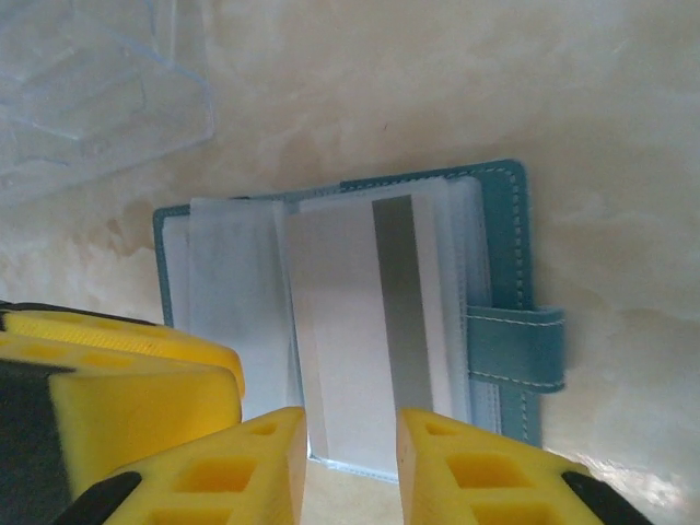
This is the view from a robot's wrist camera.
Measure how far pixel (97,418) and pixel (312,154) are from each other. [cm] Tell me briefly.
Answer:
Somewhere around 11.0 cm.
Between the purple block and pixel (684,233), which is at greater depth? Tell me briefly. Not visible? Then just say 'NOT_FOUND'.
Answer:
NOT_FOUND
How far from the camera would you say the silver-grey credit card is in cm? Tell me briefly. Not visible? Then just say 'NOT_FOUND'.
Answer:
About 13.9 cm.
